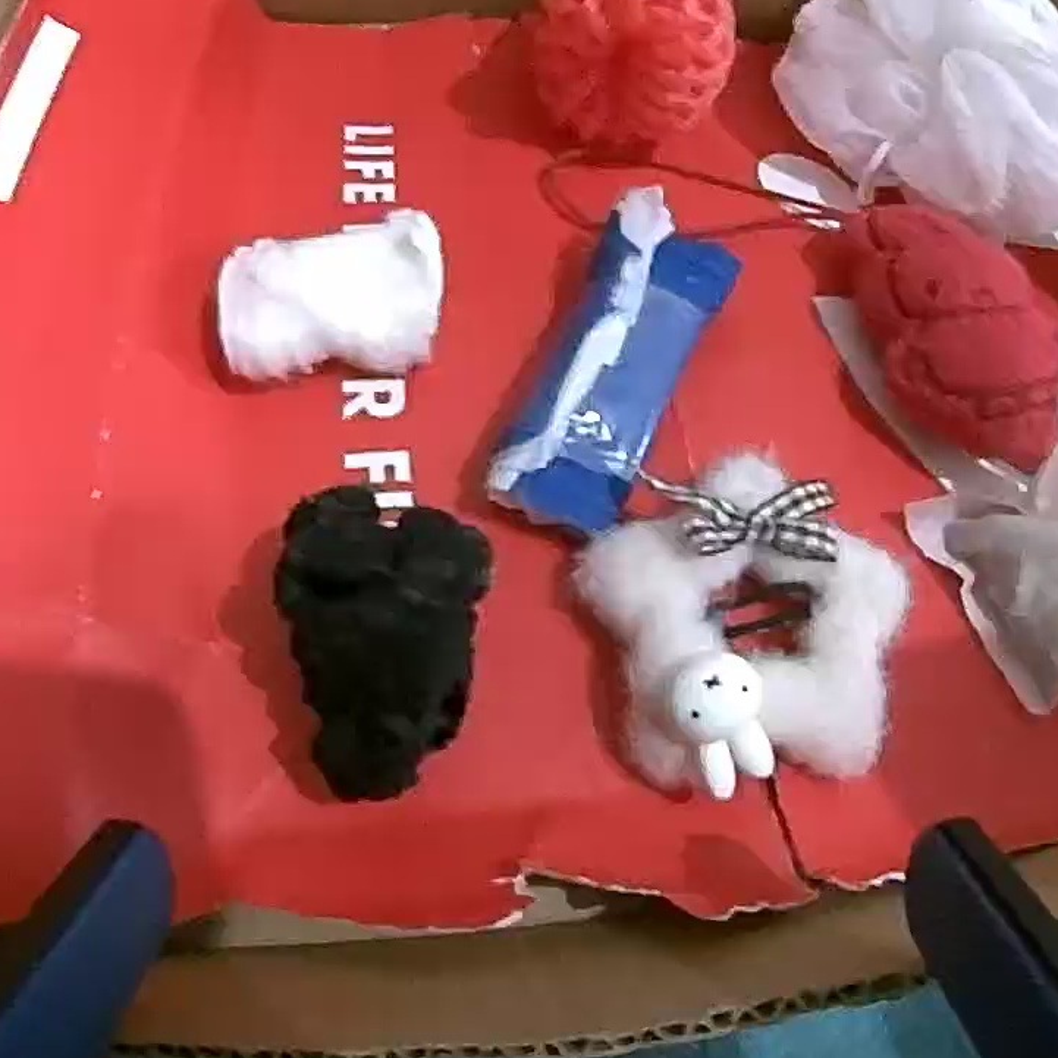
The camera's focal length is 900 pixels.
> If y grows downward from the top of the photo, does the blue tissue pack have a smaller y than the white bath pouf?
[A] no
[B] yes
A
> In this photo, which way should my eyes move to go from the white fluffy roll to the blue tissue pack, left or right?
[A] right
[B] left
A
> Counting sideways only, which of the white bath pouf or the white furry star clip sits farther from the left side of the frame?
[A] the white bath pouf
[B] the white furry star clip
A
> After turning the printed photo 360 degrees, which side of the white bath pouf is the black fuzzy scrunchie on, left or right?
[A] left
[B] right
A
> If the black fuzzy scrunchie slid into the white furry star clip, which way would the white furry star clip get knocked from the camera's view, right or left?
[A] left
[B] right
B
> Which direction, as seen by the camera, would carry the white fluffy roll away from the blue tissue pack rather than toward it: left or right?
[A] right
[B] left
B
